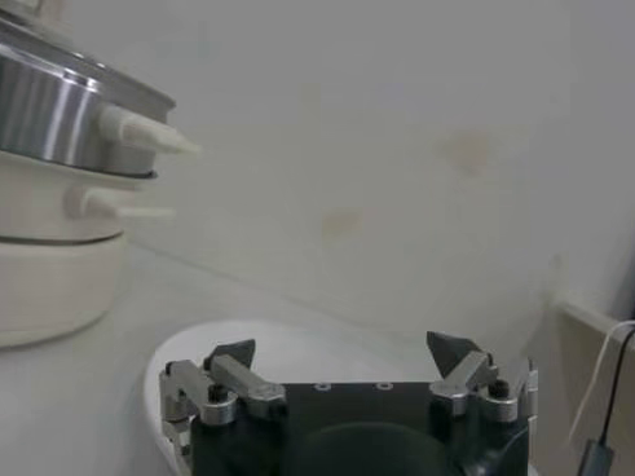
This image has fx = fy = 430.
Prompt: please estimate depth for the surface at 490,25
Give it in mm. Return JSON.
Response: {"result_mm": 661}

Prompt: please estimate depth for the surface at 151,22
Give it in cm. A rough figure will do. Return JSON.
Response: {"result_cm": 67}

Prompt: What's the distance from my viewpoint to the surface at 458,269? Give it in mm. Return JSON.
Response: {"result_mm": 700}

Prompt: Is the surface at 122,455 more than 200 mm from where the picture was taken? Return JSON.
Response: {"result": true}

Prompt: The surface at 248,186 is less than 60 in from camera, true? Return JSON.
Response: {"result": true}

